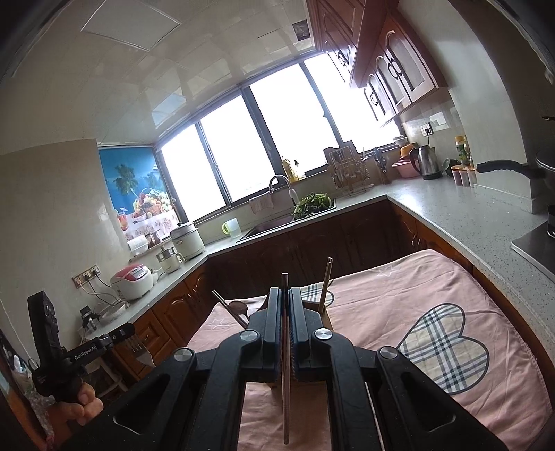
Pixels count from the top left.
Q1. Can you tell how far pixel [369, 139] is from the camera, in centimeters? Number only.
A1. 177.2

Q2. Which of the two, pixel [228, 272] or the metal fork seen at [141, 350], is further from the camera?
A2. pixel [228, 272]

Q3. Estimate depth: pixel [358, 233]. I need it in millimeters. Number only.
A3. 1347

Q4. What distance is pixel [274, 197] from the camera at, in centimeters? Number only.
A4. 195.3

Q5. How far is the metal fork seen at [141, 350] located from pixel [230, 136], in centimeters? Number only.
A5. 229.4

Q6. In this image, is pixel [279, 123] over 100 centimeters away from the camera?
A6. Yes

